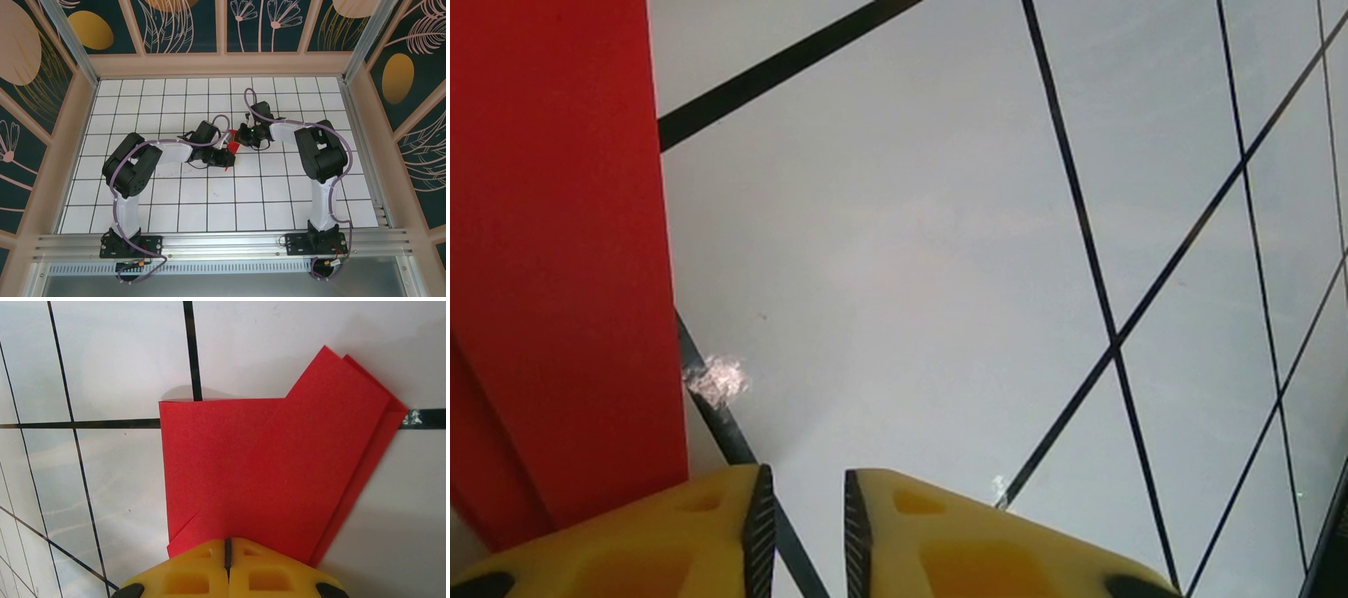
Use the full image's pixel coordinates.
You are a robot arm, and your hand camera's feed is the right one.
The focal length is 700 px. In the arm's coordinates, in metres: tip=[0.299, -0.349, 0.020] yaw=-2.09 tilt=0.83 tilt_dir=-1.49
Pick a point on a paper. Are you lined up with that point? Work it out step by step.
Paper: pixel (465, 169)
Going straight down, the gripper lands at: (757, 477)
Offset right in the image ≈ -0.039 m
Offset up in the image ≈ 0.042 m
Image right, in the arm's axes = (cos(yaw), sin(yaw)) = (cos(-2.09), sin(-2.09)) = (-0.496, -0.868)
Image up, in the arm's axes = (-sin(yaw), cos(yaw)) = (0.868, -0.496)
Move = offset right × image right + offset up × image up = -0.039 × (-0.496, -0.868) + 0.042 × (0.868, -0.496) = (0.056, 0.013) m
Goal = tip + move = (0.299, -0.349) + (0.056, 0.013) = (0.355, -0.336) m
Length of the move = √(0.056² + 0.013²) = 0.057 m
Lined up (within 0.02 m)? 0.057 ≥ 0.02, so no
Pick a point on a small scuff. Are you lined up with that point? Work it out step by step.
Small scuff: pixel (717, 380)
Going straight down, the gripper lands at: (757, 477)
Offset right in the image ≈ -0.006 m
Offset up in the image ≈ 0.015 m
Image right, in the arm's axes = (cos(yaw), sin(yaw)) = (cos(-2.09), sin(-2.09)) = (-0.496, -0.868)
Image up, in the arm's axes = (-sin(yaw), cos(yaw)) = (0.868, -0.496)
Move = offset right × image right + offset up × image up = -0.006 × (-0.496, -0.868) + 0.015 × (0.868, -0.496) = (0.016, -0.002) m
Goal = tip + move = (0.299, -0.349) + (0.016, -0.002) = (0.315, -0.351) m
Length of the move = √(0.016² + (-0.002)²) = 0.016 m
Lined up (within 0.02 m)? 0.016 < 0.02, so yes
